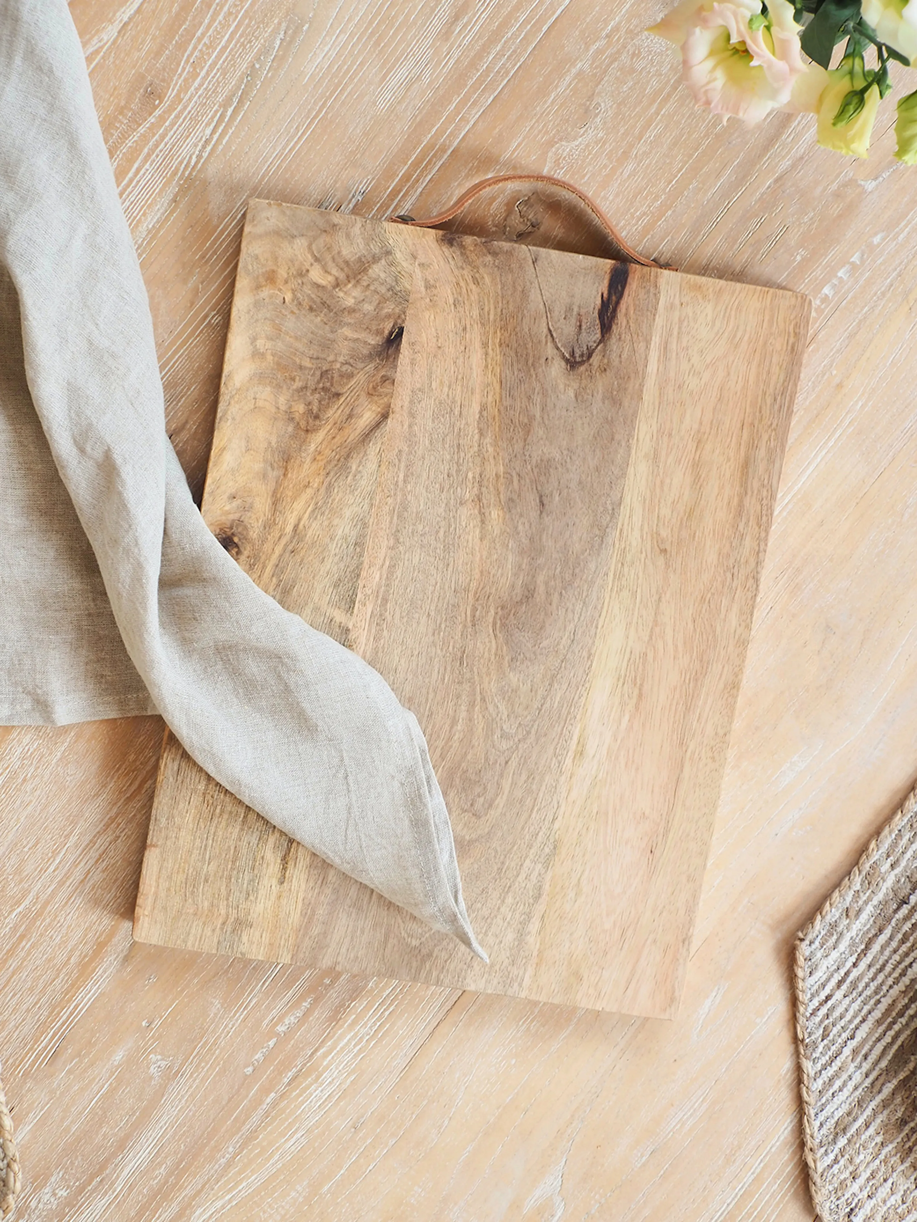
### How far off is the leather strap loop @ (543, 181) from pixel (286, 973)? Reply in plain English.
The actual distance between pixel (286, 973) and the leather strap loop @ (543, 181) is close to 0.483 m.

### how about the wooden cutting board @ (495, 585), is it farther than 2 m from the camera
nope

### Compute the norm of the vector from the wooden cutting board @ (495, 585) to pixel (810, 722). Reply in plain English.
The 3D distance between the wooden cutting board @ (495, 585) and pixel (810, 722) comes to 0.216 m.

